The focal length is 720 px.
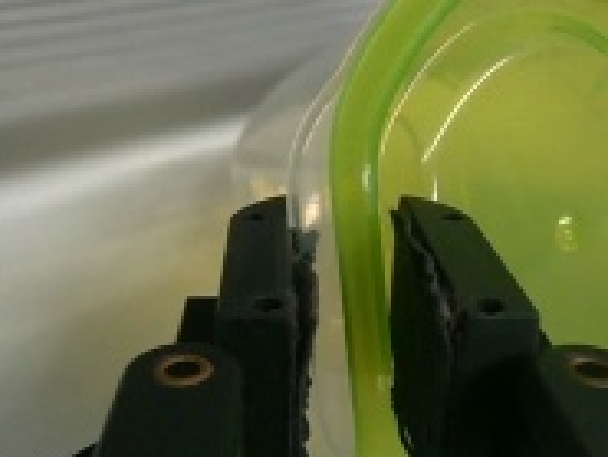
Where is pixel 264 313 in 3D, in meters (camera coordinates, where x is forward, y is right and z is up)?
(0.076, -0.004, -0.009)

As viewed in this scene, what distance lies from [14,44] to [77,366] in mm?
102

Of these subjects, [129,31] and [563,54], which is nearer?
[563,54]

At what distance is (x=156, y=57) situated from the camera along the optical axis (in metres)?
0.217

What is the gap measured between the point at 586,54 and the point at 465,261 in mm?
77

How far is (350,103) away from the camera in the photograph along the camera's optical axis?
0.102 metres

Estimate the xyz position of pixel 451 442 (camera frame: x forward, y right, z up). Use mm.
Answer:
(77, 16, -23)

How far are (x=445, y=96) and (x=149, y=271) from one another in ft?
0.260

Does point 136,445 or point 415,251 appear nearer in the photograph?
point 136,445

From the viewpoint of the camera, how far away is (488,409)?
0.249 feet

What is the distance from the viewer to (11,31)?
20.1 centimetres

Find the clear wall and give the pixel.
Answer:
(274,146)

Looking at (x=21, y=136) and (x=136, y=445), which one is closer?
(x=136, y=445)

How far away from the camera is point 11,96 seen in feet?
0.607

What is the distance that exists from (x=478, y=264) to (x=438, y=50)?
57mm

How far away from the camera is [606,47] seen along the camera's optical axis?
0.466 ft

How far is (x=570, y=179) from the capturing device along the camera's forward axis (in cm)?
14.4

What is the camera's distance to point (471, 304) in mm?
76
